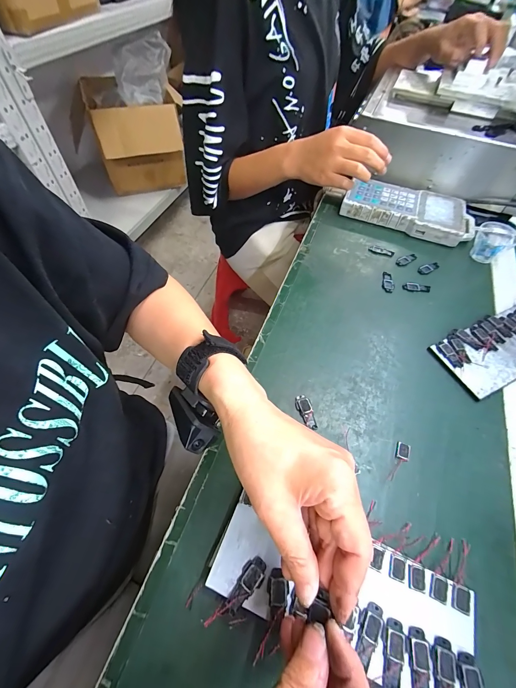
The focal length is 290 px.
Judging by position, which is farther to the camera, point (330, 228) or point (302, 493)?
point (330, 228)

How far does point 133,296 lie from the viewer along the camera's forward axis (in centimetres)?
28.9

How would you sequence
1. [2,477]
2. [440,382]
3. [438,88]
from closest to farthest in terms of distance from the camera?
[2,477], [440,382], [438,88]

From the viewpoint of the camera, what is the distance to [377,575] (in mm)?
235

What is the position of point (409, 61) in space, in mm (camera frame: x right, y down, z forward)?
(321, -600, 611)

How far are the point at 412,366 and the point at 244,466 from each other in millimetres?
267

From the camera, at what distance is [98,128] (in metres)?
1.062

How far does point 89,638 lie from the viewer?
32.7 cm

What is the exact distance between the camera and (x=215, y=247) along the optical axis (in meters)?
1.418

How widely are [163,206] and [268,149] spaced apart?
3.494ft

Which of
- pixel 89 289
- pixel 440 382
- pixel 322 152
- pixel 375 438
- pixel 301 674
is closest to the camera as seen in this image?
pixel 301 674

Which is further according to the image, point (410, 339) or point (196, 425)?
point (410, 339)

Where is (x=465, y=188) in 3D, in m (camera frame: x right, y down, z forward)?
(0.366, -0.274, 0.508)

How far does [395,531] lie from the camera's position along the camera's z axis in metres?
0.265

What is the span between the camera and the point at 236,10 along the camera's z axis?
0.416 meters

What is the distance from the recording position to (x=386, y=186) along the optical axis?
522mm

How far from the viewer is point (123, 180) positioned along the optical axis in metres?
1.198

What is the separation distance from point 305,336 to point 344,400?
0.315ft

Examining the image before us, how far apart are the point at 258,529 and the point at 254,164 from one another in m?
0.546

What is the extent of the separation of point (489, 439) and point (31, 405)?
427 mm

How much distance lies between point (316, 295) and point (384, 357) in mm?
126

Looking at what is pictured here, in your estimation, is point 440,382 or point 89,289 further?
point 440,382

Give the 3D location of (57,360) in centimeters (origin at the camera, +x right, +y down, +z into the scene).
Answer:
(-15.8, 1.3, 22.8)
